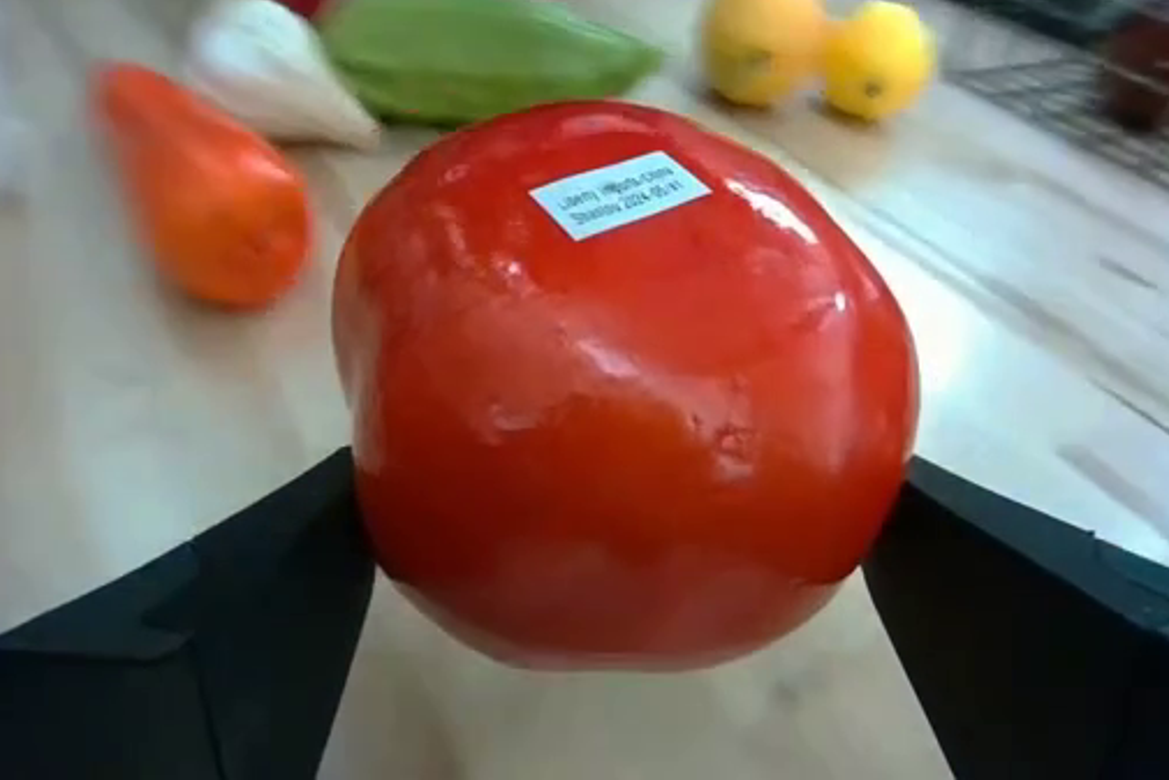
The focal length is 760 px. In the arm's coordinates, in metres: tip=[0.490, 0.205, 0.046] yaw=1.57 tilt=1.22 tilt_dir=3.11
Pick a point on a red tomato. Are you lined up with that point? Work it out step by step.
Red tomato: pixel (623, 376)
Spot straight below the gripper: (637, 486)
Error right in the image: about -0.008 m
Error up in the image: about -0.014 m (measured parallel to the ground, though from here the point appears above the landing spot)
Image right, in the arm's axes = (cos(yaw), sin(yaw)) = (cos(1.57), sin(1.57)) = (0.001, 1.000)
Image up, in the arm's axes = (-sin(yaw), cos(yaw)) = (-1.000, 0.001)
Move = error right * image right + error up * image up = -0.008 * (0.001, 1.000) + (-0.014) * (-1.000, 0.001) = (0.014, -0.008) m
New position = tip + move = (0.490, 0.205) + (0.014, -0.008) = (0.504, 0.197) m
Distance to move = sqrt(0.014^2 + (-0.008)^2) = 0.016 m
Lined up (within 0.02 m)? 0.016 < 0.02, so yes
